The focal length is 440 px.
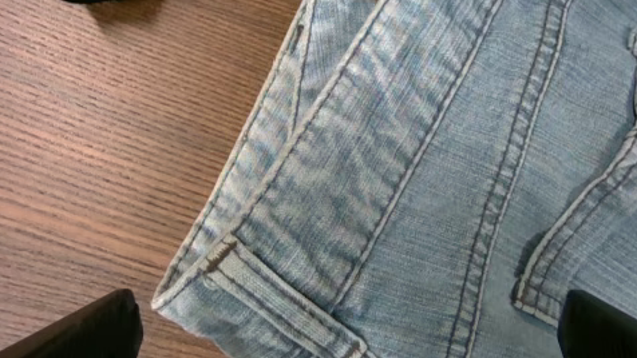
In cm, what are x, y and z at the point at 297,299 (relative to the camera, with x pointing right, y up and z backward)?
(-0.7, -4.5, -16.7)

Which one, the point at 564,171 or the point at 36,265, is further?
the point at 564,171

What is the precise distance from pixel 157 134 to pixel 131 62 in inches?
1.14

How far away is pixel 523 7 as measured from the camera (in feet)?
0.603

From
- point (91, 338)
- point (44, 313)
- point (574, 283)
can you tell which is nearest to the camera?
point (91, 338)

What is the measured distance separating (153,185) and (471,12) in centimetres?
14.8

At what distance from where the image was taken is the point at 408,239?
17.4 centimetres

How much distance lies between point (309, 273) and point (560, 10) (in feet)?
0.528

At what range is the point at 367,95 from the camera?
0.175 m

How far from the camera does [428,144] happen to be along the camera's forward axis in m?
0.177

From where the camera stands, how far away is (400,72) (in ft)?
0.580

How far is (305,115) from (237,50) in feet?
0.121

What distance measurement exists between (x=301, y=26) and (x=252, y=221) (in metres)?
0.080

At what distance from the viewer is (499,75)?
0.181 metres

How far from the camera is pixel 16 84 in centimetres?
16.3

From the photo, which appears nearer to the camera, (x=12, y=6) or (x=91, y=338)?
(x=91, y=338)

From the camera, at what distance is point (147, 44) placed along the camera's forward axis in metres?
0.168

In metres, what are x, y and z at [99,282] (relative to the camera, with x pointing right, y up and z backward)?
(-0.077, -0.037, -0.162)

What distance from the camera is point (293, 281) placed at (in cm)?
16.8

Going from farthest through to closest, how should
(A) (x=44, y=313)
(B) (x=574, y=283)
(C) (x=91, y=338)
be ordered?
(B) (x=574, y=283)
(A) (x=44, y=313)
(C) (x=91, y=338)

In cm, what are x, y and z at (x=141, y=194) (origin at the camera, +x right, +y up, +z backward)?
(-6.5, -0.5, -16.5)
